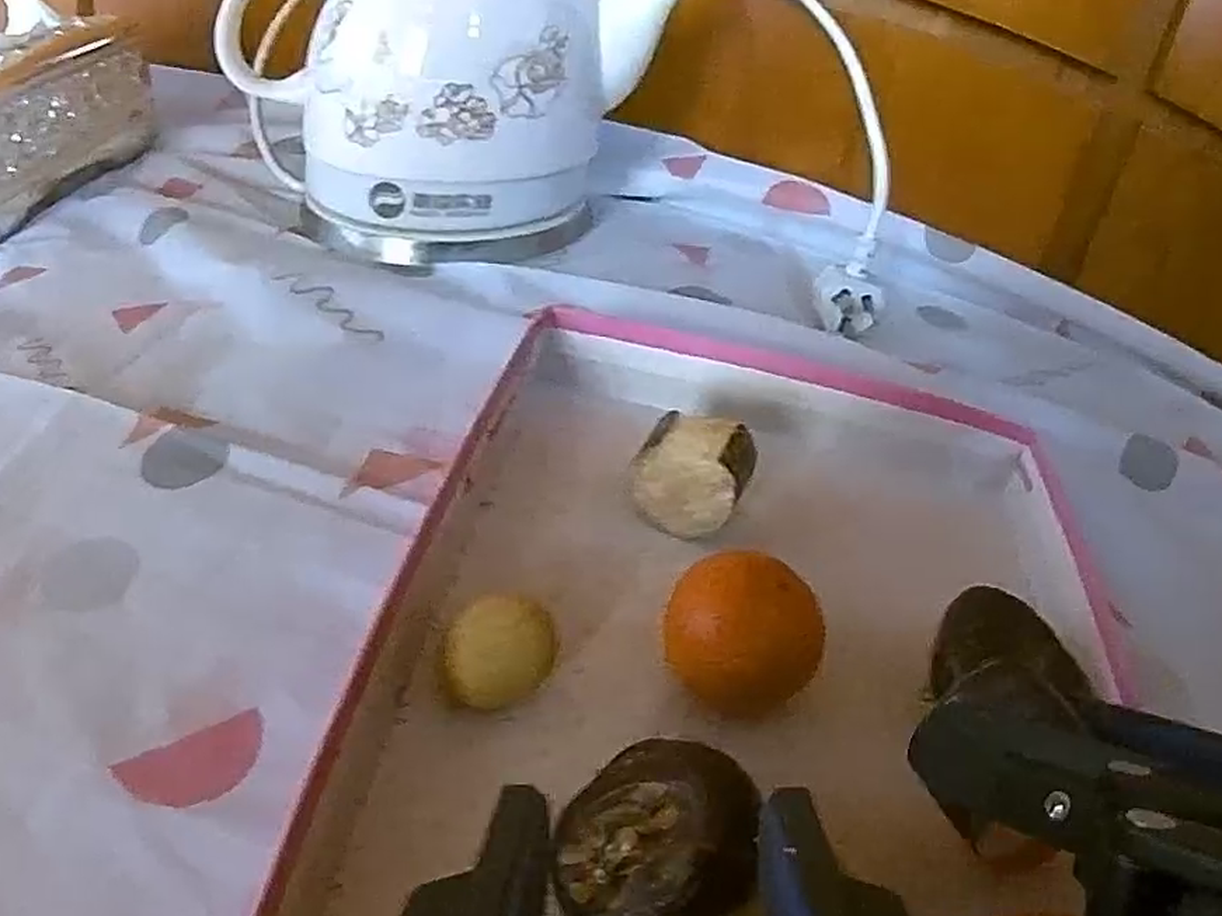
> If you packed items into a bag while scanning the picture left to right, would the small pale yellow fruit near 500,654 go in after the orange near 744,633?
no
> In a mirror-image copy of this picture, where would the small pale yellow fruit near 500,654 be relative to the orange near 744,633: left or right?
right
